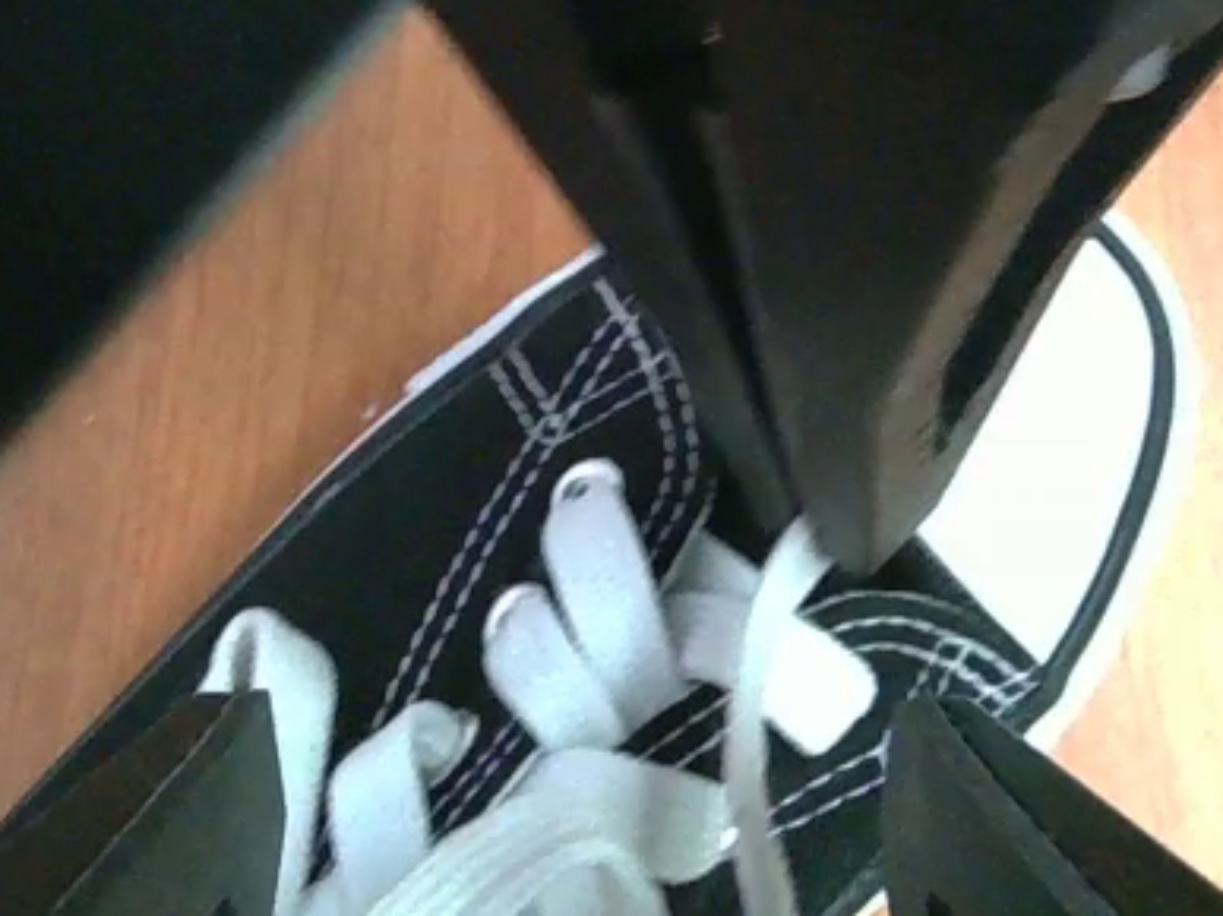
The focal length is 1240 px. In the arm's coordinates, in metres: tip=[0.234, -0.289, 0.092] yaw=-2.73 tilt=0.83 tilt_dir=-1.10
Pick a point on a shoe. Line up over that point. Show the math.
Shoe: at (576, 734)
Going straight down, the gripper lands at: (601, 791)
Gap right in the picture ≈ -0.003 m
Gap up in the picture ≈ 0.006 m
Picture right, in the arm's axes = (cos(yaw), sin(yaw)) = (cos(-2.73), sin(-2.73)) = (-0.916, -0.400)
Picture up, in the arm's axes = (-sin(yaw), cos(yaw)) = (0.400, -0.916)
Move = gap right × picture right + gap up × picture up = -0.003 × (-0.916, -0.400) + 0.006 × (0.400, -0.916) = (0.005, -0.004) m
New position = tip + move = (0.234, -0.289) + (0.005, -0.004) = (0.239, -0.293) m
Distance to move = √(0.005² + (-0.004)²) = 0.006 m
Lined up to begin with (within 0.02 m)? 0.006 < 0.02, so yes
